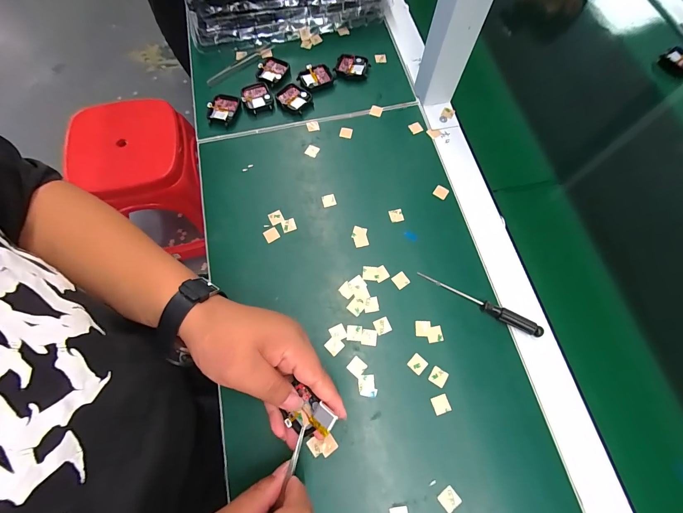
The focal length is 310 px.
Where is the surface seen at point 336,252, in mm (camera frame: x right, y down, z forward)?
(-5, -4, 356)

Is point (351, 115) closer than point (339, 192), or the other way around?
point (339, 192)

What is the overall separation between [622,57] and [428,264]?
1.37 metres

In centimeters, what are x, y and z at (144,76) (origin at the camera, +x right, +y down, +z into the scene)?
(-90.3, -82.5, 142.5)

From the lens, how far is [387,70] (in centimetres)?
45.2

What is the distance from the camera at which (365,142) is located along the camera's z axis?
1.341 feet

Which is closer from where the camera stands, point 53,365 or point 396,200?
point 53,365

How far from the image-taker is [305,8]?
43.7 centimetres

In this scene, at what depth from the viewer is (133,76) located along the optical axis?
1444 millimetres

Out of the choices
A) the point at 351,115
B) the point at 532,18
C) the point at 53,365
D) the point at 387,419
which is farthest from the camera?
the point at 532,18

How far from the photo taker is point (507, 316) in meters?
0.32

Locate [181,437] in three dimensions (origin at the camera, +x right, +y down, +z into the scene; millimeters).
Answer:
(-157, 177, 306)

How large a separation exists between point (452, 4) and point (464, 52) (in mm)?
58

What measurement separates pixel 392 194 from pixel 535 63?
124.1cm

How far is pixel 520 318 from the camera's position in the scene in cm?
31.6

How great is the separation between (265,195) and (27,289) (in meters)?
0.24

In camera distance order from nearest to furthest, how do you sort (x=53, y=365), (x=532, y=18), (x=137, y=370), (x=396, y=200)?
1. (x=53, y=365)
2. (x=137, y=370)
3. (x=396, y=200)
4. (x=532, y=18)

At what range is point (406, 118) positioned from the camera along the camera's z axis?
16.48 inches

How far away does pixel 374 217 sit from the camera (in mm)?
369

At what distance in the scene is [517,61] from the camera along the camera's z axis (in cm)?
119.5

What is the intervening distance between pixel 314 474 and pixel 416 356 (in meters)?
0.14

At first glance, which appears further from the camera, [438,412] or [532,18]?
[532,18]

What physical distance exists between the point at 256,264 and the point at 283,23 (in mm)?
353
